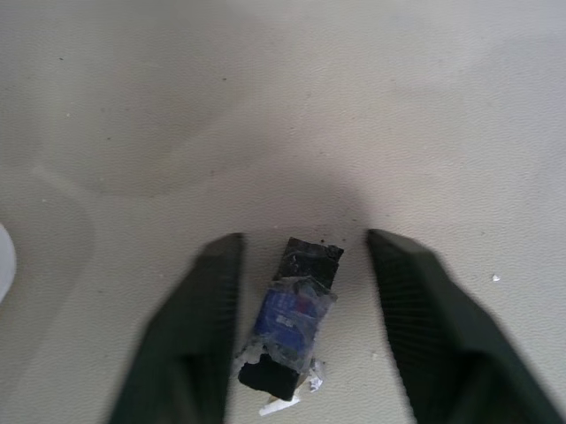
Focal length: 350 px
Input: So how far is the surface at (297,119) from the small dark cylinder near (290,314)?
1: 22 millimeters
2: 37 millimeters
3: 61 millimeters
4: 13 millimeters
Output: 3
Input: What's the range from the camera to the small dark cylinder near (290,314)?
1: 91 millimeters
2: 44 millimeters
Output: 1
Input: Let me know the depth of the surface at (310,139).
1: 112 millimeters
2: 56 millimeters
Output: 1
